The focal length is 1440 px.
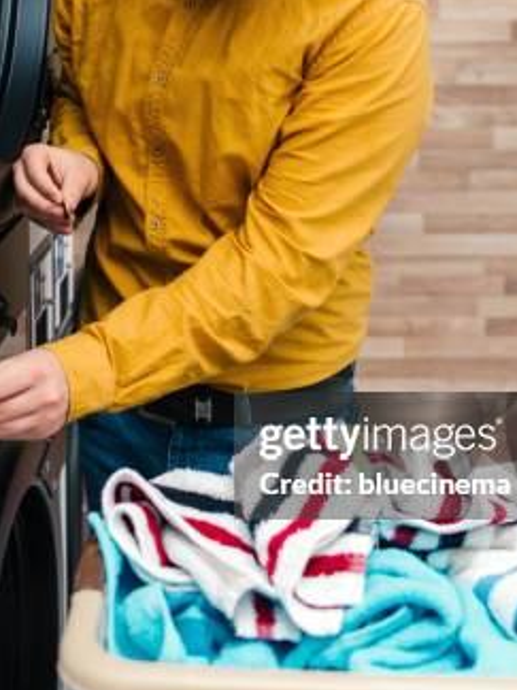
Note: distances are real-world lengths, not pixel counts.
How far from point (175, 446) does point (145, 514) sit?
71 cm

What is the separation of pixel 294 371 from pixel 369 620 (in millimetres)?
741

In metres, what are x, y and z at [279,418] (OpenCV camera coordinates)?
(0.03, 0.09, 1.77)

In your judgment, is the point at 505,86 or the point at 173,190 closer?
the point at 173,190

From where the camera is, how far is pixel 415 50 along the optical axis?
159cm

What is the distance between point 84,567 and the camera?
3.56 ft

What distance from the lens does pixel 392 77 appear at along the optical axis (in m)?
1.57

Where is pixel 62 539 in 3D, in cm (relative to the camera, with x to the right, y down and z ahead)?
(-28, 28, 211)

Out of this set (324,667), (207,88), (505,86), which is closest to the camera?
(324,667)

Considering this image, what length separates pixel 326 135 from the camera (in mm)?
1547

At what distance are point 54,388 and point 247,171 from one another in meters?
0.43

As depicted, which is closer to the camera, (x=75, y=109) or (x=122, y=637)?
(x=122, y=637)

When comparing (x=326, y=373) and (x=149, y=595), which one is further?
(x=326, y=373)

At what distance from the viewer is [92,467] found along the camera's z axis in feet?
6.45

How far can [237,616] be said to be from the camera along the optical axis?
1.05 m

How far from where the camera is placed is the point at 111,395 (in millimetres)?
1360

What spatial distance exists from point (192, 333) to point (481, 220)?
204 cm

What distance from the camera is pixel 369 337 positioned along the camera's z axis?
135 inches

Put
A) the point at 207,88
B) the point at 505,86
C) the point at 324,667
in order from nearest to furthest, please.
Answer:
the point at 324,667
the point at 207,88
the point at 505,86

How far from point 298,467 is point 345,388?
734 millimetres

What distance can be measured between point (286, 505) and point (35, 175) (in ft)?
1.94

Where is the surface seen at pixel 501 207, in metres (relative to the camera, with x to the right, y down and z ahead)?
(0.57, -0.32, 3.36)

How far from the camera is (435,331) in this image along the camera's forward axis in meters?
3.42
